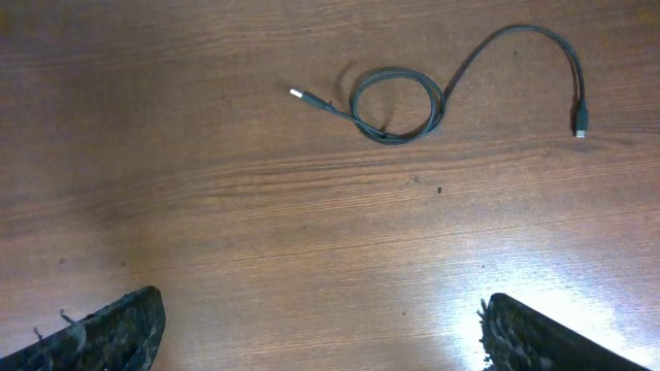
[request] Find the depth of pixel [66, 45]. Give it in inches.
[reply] I'd estimate 14.9 in.
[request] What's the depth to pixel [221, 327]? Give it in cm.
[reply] Estimated at 36.3 cm.
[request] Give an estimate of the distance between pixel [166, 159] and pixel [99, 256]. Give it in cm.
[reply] 13.0 cm
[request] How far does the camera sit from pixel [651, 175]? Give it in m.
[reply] Its depth is about 0.365 m.
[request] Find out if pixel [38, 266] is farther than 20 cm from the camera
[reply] Yes
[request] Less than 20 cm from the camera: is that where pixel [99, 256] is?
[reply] No
